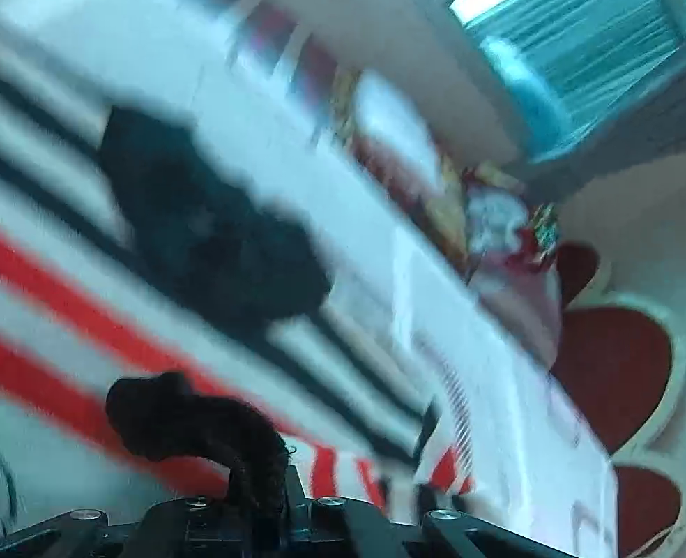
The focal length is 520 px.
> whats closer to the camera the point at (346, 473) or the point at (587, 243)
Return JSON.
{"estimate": "point at (346, 473)"}
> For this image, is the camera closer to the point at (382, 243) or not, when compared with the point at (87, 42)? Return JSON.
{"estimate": false}
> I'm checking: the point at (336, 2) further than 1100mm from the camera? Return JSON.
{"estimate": true}
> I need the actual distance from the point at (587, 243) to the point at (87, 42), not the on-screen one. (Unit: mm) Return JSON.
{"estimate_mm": 2293}
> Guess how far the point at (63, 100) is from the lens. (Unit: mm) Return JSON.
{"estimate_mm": 181}
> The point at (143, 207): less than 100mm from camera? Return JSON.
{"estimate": false}
